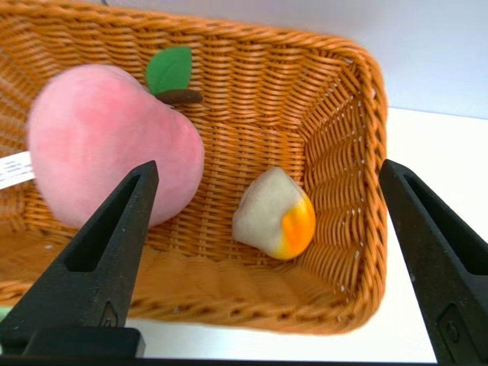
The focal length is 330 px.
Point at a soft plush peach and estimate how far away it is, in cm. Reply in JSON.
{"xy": [104, 128], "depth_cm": 18.9}
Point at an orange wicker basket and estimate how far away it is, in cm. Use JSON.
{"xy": [291, 111], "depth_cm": 28.0}
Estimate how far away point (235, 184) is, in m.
0.283
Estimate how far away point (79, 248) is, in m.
0.082
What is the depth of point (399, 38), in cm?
23.9
